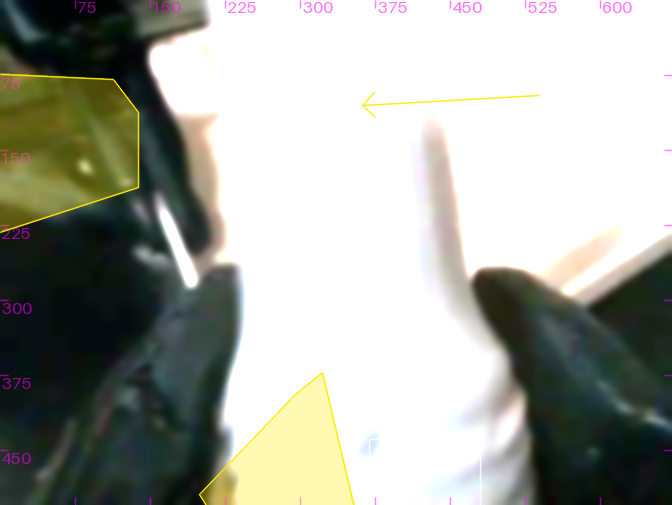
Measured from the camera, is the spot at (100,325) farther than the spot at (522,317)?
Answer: yes
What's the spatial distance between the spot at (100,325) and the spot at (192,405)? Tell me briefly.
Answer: The spot at (192,405) lies at a distance from the spot at (100,325) of about 10.7cm.
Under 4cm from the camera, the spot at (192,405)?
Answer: no
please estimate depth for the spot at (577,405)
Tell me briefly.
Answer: The distance from the camera to the spot at (577,405) is 6.2cm.
